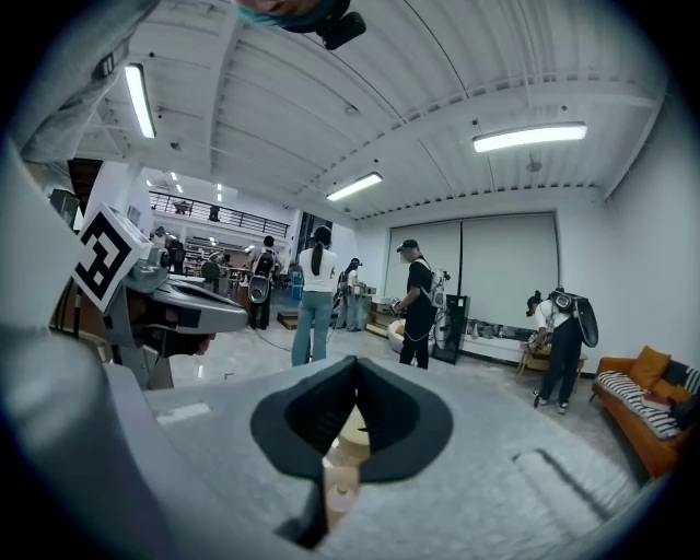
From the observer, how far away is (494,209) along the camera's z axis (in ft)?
8.07

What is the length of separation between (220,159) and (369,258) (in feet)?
14.15

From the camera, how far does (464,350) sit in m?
2.61

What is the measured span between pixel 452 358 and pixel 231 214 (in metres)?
9.78

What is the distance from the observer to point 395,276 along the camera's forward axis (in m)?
4.30

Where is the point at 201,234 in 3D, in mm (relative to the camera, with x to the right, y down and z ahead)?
(-7429, -1951, 6251)

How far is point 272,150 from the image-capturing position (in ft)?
7.12

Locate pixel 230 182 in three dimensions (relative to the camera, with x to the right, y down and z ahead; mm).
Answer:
(-2621, -1967, 2743)

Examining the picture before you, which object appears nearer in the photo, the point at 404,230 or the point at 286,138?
the point at 286,138

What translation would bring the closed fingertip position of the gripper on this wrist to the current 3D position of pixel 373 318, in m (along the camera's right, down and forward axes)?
(0.527, 1.096, 4.031)

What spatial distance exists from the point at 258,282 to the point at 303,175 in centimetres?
228.3

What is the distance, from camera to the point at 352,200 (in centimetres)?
396.1

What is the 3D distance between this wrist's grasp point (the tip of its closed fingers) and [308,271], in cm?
156.2

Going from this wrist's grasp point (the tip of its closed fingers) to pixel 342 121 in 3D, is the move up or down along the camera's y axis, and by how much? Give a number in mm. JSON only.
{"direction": "up", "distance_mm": 1982}

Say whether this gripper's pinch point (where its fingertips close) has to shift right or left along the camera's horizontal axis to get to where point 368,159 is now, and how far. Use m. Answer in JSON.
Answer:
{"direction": "right", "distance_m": 0.239}

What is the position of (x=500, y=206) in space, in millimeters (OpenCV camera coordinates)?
(2794, -1298, 2369)

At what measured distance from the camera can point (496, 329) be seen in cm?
236.7

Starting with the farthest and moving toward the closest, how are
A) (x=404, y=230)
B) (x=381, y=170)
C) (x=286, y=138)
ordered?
(x=404, y=230) > (x=381, y=170) > (x=286, y=138)

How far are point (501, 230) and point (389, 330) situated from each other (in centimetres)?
297.5

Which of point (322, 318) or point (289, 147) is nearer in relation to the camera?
point (322, 318)

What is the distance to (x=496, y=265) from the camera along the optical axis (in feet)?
8.41

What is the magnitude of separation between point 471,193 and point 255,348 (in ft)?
15.42

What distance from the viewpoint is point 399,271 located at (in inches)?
166.40

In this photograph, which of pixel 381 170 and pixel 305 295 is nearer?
pixel 305 295

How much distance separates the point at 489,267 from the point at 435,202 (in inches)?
72.60

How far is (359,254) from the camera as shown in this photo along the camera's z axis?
514.7cm

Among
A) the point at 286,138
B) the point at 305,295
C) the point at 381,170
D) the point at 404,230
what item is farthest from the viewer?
the point at 404,230
